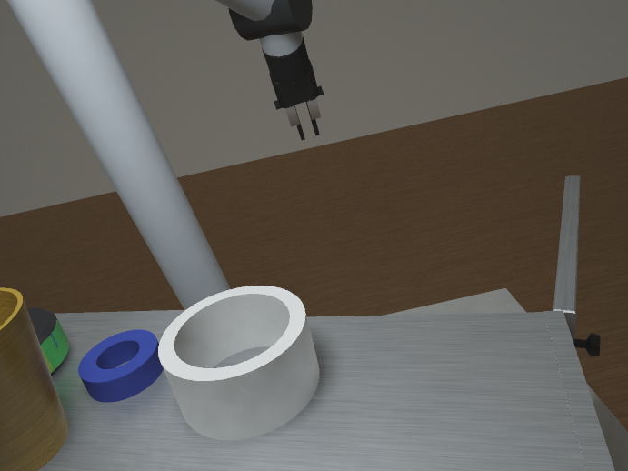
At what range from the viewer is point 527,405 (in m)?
0.286

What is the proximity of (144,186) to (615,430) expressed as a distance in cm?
70.7

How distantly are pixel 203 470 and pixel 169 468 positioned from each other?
0.022m

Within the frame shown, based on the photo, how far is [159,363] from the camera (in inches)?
14.71

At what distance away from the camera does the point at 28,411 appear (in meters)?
0.298

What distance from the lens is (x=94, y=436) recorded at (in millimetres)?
329

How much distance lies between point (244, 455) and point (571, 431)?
0.589ft

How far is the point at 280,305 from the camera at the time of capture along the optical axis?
0.347m

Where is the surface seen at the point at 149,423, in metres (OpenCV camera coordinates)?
(-0.108, 0.123, 0.331)

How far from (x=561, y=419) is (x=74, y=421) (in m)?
0.308

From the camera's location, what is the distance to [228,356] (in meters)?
0.377

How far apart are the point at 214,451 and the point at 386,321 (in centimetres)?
15.3

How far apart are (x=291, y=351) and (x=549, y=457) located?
14.6cm

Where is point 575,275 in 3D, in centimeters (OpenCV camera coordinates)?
(19.8, 3.0, 38.5)

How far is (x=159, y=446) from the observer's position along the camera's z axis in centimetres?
31.1

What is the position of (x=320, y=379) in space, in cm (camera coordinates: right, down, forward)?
(0.4, 9.6, 33.7)

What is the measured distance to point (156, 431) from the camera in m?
0.323

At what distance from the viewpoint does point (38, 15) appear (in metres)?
0.455
